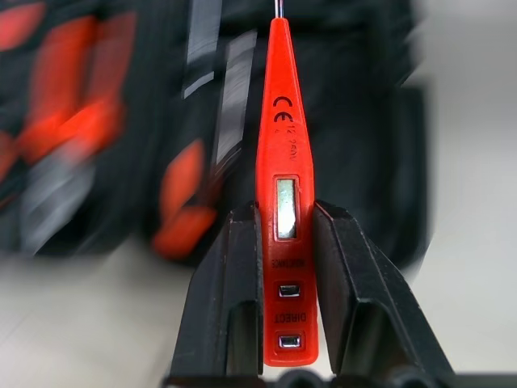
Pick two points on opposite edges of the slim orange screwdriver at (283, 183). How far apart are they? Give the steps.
Real size ≈ 1.7 cm
Edge pixels: (255, 184), (314, 182)
Apparent size = √((314 − 255)² + (184 − 182)²) = 59 px
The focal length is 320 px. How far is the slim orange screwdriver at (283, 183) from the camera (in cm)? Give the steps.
Distance from the camera = focal length × real size / apparent size = 320 × 1.7 / 59 = 9.2 cm
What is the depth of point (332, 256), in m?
0.069
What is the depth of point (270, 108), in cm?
9.8
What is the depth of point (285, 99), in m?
0.098
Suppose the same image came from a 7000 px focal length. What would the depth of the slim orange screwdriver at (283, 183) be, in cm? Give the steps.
Distance from the camera = focal length × real size / apparent size = 7000 × 1.7 / 59 = 201.7 cm
